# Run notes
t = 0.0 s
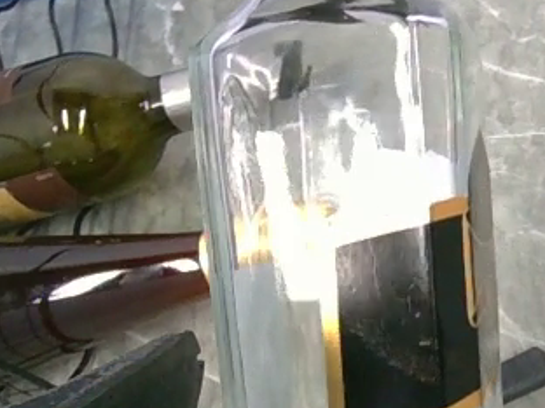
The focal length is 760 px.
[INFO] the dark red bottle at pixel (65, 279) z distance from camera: 14.0 in
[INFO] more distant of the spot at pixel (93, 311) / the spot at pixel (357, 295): the spot at pixel (93, 311)
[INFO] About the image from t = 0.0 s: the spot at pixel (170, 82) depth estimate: 15.2 in
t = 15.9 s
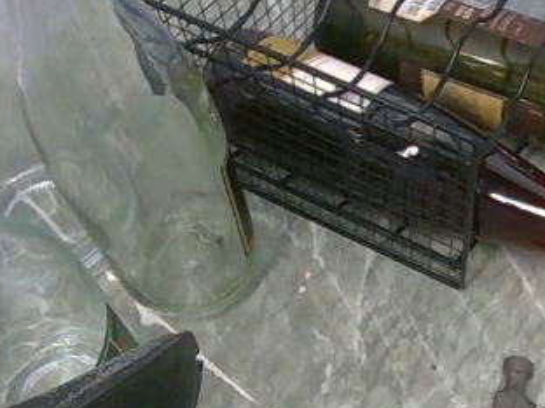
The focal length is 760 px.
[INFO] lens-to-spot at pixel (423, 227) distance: 17.8 in
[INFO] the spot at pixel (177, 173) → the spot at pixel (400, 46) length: 7.4 in
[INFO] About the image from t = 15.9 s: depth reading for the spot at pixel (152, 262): 16.3 in
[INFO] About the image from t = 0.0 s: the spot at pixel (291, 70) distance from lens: 6.7 in
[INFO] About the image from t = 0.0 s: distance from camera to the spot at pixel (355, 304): 6.2 in
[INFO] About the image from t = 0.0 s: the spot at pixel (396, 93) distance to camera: 6.4 in
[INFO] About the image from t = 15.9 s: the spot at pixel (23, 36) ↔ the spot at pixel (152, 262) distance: 5.4 in
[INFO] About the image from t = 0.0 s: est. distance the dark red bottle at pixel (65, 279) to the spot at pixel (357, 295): 8.9 in
